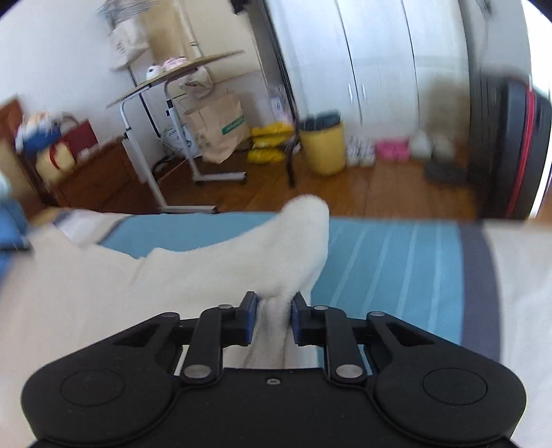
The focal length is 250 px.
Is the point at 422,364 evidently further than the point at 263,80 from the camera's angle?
No

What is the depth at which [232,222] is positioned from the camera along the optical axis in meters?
0.30

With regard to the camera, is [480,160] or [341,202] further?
[341,202]

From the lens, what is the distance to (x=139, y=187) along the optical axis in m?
1.15

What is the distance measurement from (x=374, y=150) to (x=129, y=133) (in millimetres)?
1234

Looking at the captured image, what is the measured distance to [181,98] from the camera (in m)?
1.49

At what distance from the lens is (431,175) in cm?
97.0

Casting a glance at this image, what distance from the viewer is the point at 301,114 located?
133.5cm

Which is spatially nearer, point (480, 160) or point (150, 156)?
point (480, 160)

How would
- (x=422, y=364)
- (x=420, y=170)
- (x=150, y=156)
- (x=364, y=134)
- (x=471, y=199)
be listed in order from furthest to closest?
(x=150, y=156)
(x=364, y=134)
(x=420, y=170)
(x=471, y=199)
(x=422, y=364)

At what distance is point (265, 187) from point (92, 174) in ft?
2.71

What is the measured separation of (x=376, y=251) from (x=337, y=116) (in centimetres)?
105.8

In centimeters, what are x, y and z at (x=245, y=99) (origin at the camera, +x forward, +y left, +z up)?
(143.3, 17.2, 88.8)

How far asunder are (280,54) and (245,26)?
1.043 feet

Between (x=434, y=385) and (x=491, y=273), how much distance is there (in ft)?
0.54

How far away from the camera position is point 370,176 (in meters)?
1.11

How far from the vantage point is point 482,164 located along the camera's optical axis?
65.4cm

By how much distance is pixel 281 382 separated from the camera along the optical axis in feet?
0.18

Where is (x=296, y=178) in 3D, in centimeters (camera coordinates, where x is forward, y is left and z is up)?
(124.6, -11.3, 30.9)

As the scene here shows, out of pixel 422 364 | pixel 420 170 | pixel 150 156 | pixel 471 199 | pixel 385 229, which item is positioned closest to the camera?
pixel 422 364

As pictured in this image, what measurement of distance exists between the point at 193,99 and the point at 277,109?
57.0 centimetres

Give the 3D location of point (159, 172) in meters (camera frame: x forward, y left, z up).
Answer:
(1.486, 0.723, 0.436)

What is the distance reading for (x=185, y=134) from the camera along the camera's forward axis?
132.3cm
